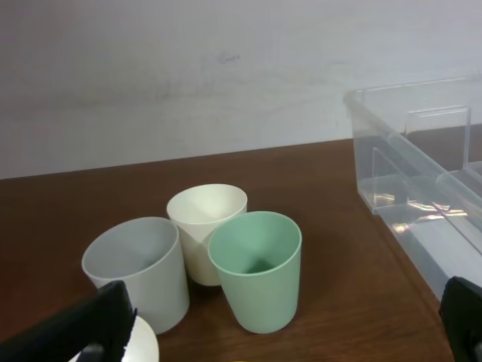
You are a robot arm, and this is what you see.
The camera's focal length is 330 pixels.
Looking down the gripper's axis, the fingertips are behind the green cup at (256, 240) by 0.179 m.
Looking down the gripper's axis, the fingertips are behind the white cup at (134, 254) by 0.172 m.
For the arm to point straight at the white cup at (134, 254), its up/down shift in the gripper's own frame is 0.123 m down.
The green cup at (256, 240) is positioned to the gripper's left.
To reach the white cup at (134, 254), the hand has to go left.
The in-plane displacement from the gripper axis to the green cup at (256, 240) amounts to 0.031 m to the left and 0.112 m down.
